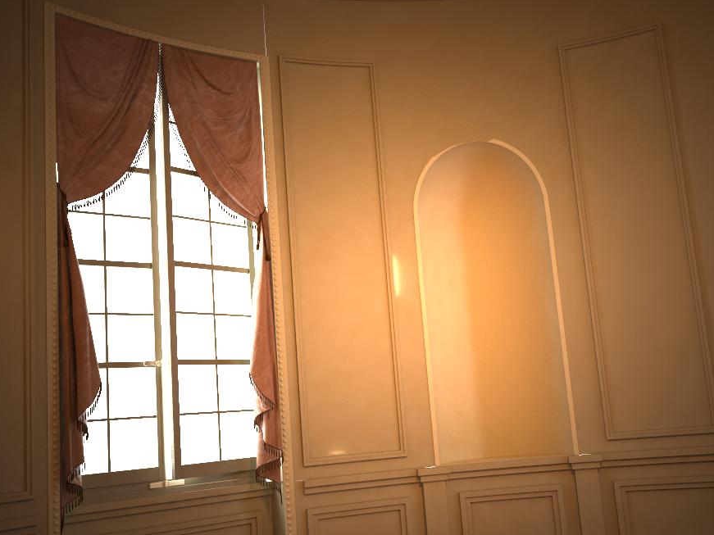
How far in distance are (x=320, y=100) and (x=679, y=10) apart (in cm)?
255

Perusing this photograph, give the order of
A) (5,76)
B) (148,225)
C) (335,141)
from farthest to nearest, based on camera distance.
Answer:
(335,141), (148,225), (5,76)

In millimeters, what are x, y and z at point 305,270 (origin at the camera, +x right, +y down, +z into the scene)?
(-344, 24, 4898)

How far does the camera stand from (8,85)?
413 centimetres

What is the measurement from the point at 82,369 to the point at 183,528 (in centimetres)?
120

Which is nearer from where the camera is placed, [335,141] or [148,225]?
[148,225]

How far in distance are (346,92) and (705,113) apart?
2453 mm

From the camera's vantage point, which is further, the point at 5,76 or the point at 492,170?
the point at 492,170

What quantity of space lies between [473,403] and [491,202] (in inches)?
60.4

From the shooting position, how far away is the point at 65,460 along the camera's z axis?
399 centimetres

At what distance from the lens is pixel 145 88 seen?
15.3 feet

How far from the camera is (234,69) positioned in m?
5.07

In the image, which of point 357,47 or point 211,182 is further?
point 357,47

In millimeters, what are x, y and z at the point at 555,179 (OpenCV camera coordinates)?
(1400, -619, 5103)

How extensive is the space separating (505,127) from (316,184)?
4.68 feet

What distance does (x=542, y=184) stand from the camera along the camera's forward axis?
511cm

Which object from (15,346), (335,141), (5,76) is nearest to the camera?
(15,346)

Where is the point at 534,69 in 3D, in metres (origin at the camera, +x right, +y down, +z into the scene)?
(1.29, -1.44, 5.29)

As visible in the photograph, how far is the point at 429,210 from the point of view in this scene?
544cm

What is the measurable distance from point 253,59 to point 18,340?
2.43 metres

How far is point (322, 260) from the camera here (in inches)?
195

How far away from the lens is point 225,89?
4.94m

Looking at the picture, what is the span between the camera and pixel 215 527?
14.7 ft
